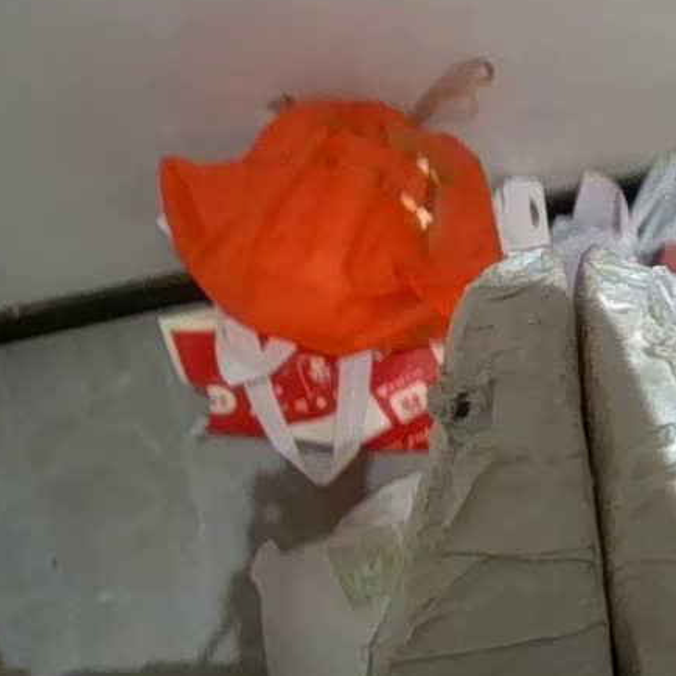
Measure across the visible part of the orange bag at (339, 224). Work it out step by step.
Physical size ≈ 22.9 cm
Edges: (182, 258), (489, 193)
Apparent size = √((489 − 182)² + (258 − 193)²) = 314 px
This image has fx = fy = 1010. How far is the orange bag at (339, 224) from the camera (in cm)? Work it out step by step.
Distance from the camera = focal length × physical size ÷ apparent size = 1010 × 22.9 ÷ 314 = 73.7 cm
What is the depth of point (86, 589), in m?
0.884
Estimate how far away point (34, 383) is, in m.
0.979
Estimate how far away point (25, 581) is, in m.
0.890
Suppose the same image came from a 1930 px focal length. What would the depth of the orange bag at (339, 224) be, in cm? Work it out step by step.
Distance from the camera = focal length × physical size ÷ apparent size = 1930 × 22.9 ÷ 314 = 140.8 cm
